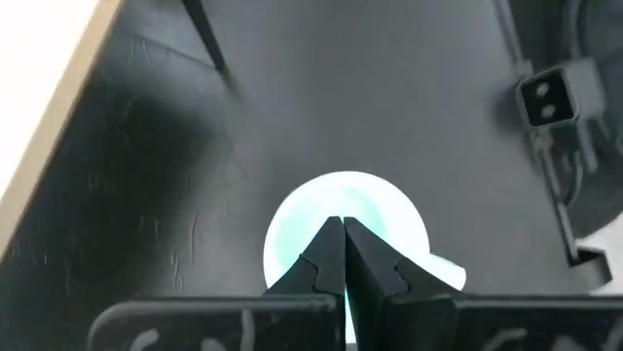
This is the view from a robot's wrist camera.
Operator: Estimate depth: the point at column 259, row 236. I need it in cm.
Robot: 24.6 centimeters
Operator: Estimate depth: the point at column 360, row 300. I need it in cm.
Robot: 7.9 centimeters
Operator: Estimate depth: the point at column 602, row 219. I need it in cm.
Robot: 28.4 centimeters
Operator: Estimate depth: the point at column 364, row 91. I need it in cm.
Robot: 25.9 centimeters
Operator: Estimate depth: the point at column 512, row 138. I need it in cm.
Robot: 27.0 centimeters
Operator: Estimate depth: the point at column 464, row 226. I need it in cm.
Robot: 26.3 centimeters
